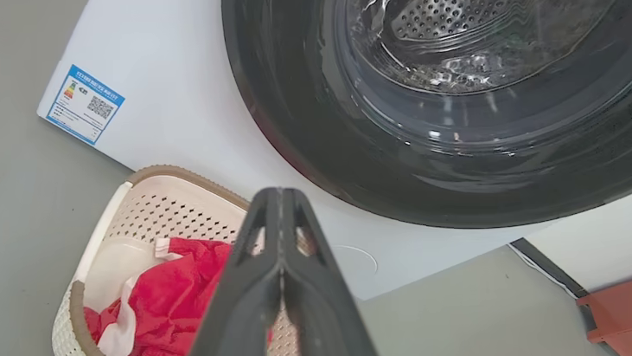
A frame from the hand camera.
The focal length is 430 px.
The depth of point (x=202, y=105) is 47.0 centimetres.
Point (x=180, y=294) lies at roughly 49.4 centimetres from the camera.
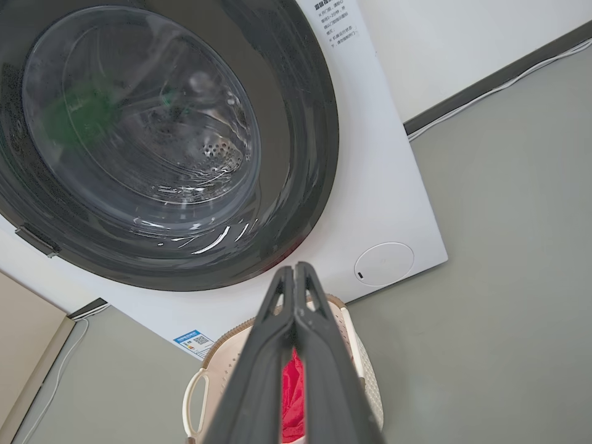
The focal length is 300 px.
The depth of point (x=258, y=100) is 32.2 centimetres.
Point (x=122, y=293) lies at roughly 53.0 centimetres from the camera.
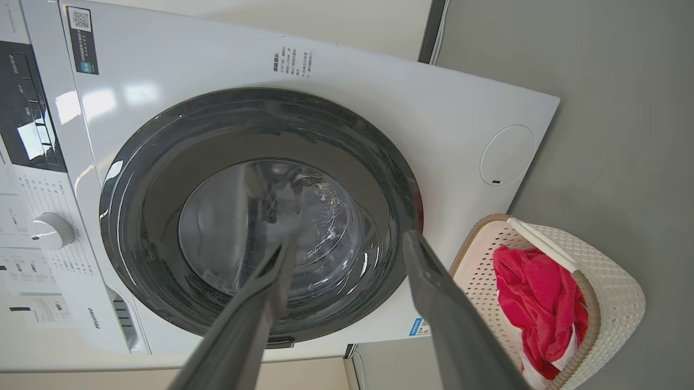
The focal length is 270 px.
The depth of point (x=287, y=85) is 30.1 centimetres.
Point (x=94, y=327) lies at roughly 41.8 centimetres from the camera.
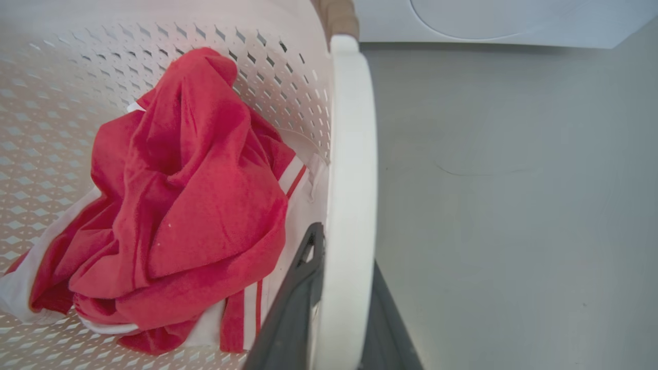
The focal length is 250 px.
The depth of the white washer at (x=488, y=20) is 16.8 centimetres.
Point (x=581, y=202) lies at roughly 18.7 centimetres from the camera.
